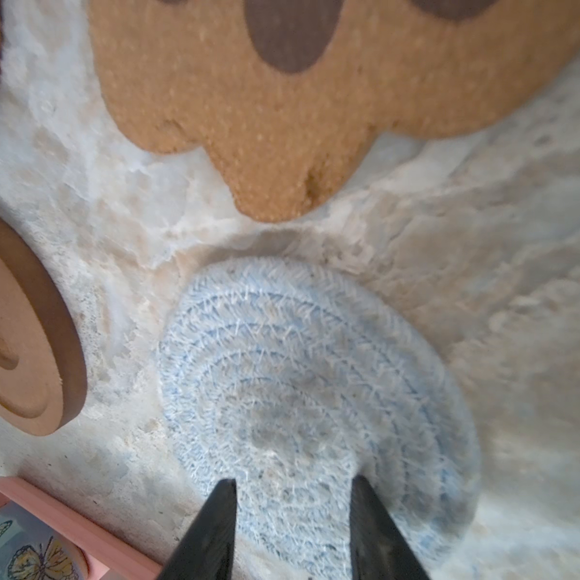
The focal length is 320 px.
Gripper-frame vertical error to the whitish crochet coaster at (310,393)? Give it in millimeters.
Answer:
28 up
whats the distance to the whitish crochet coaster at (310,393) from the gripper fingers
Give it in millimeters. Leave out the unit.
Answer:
31
